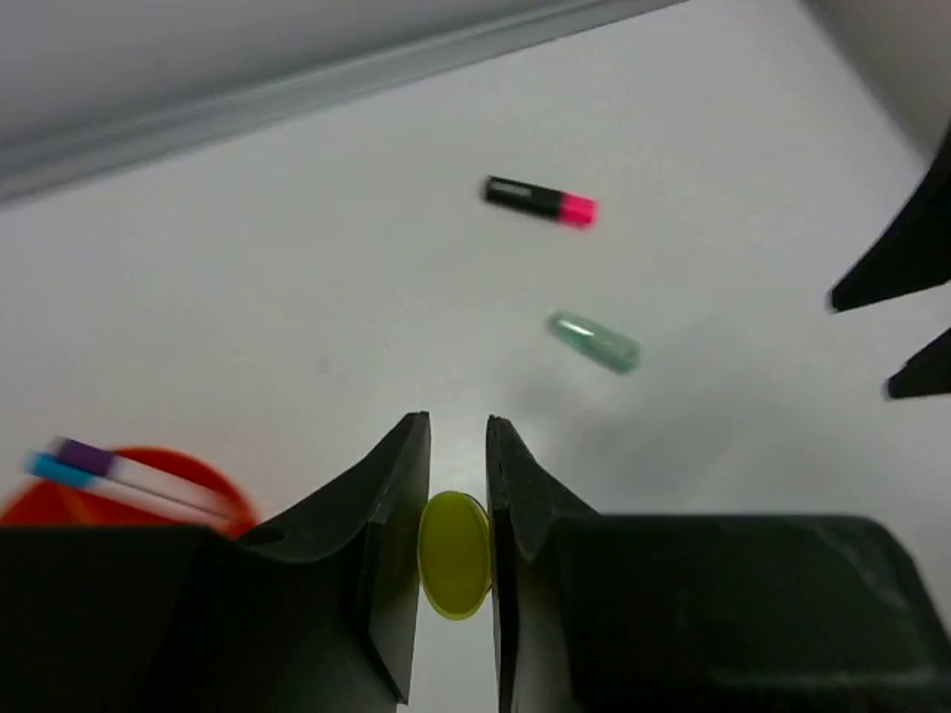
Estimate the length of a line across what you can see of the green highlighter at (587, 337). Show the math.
Real size ≈ 9.0 cm
Endpoints: (548, 318), (638, 363)
Size in the image = √((638 - 548)² + (363 - 318)²) = 101 px
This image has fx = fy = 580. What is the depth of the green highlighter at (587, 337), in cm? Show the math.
Distance from the camera = focal length · real size / size in the image = 580 · 9.0 / 101 = 51.7 cm
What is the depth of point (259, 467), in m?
0.418
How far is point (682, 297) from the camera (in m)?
0.557
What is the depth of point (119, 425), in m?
0.403
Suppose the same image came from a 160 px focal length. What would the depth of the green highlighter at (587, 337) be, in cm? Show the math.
Distance from the camera = focal length · real size / size in the image = 160 · 9.0 / 101 = 14.3 cm
